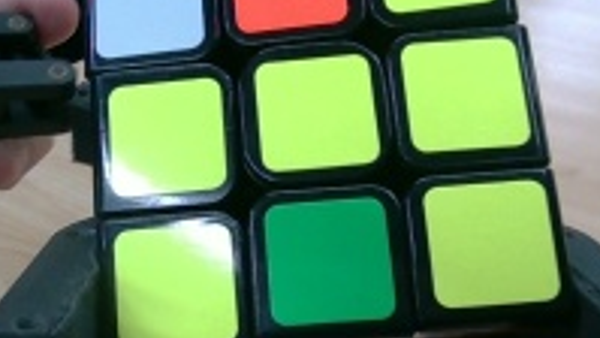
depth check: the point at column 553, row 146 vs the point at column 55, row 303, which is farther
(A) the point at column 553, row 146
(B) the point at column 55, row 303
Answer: (A)
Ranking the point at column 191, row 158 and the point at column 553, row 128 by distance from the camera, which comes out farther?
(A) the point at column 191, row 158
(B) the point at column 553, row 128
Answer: (B)
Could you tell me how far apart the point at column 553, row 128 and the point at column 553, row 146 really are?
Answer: 17 mm.
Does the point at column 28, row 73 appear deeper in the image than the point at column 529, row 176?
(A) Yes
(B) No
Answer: (A)
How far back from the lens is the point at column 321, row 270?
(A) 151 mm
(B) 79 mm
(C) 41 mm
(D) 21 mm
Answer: (B)
